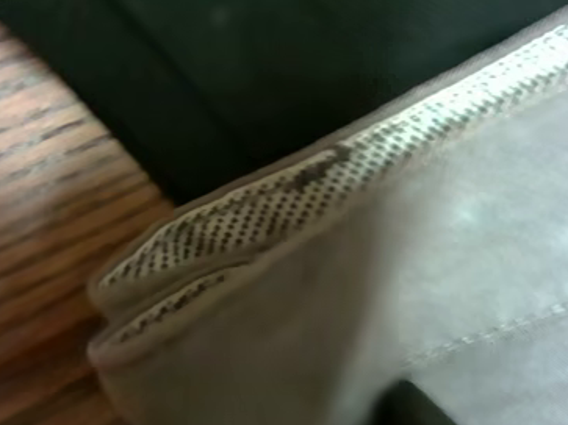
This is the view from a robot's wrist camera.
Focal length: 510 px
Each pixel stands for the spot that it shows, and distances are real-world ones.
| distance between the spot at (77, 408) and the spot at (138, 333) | 1.8 cm |
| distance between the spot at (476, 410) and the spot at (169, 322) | 7.0 cm |
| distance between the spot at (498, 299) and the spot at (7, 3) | 11.2 cm |
